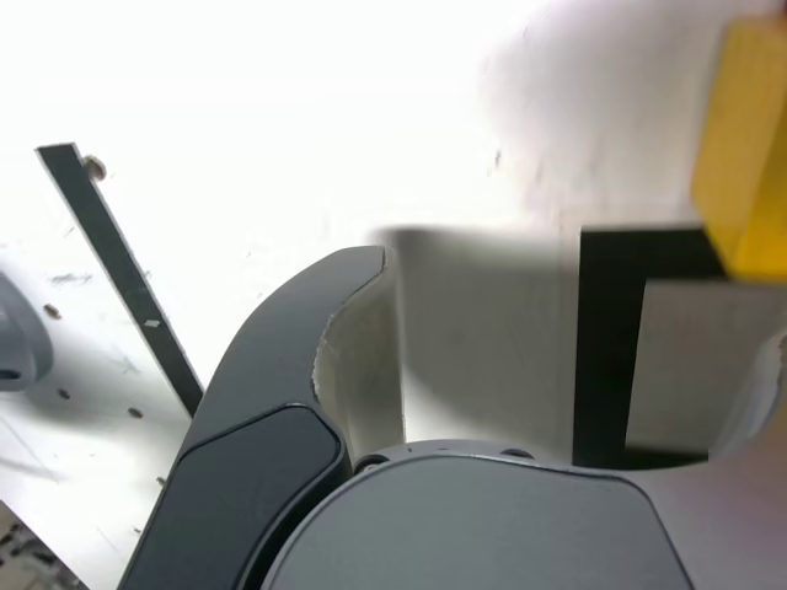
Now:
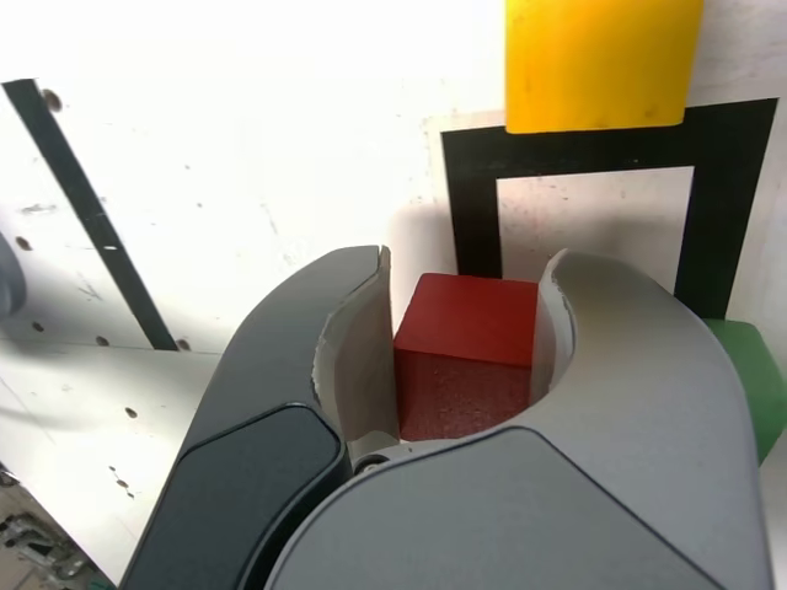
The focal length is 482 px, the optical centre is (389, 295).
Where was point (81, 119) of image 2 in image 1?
[128, 191]
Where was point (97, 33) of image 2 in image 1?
[154, 100]
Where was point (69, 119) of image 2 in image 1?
[113, 190]
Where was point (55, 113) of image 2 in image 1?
[98, 182]
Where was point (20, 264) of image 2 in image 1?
[47, 332]
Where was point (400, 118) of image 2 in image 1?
[526, 212]
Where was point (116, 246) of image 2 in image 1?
[159, 321]
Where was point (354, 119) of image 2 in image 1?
[467, 210]
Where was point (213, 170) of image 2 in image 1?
[282, 253]
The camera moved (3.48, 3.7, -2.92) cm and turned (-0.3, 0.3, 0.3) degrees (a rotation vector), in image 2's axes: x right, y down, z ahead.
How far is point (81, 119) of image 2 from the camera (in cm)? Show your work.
Match in image 1: (128, 191)
Lens distortion: small
With the camera's turn undone = (128, 191) rotated by (0.3, -0.3, -0.3) degrees = (124, 189)
Shift in y = 189 - 119 = 70 px
Pixels from centre = 189 - 295 = -106 px
Depth = (focal length * move down - pixels from centre * move ahead) / shift = (482 * 3.7 - (-106) * (-2.92)) / 70 = (1783.4 - 309.52) / 70 = 1473.88 / 70 = 21.1 cm
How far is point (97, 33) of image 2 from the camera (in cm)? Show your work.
Match in image 1: (154, 100)
Lens distortion: small
With the camera's turn undone = (154, 100) rotated by (0.3, -0.3, -0.3) degrees = (149, 98)
Shift in y = 98 - 33 = 65 px
Pixels from centre = 98 - 295 = -197 px
Depth = (focal length * move down - pixels from centre * move ahead) / shift = (482 * 3.7 - (-197) * (-2.92)) / 65 = (1783.4 - 575.24) / 65 = 1208.16 / 65 = 18.6 cm
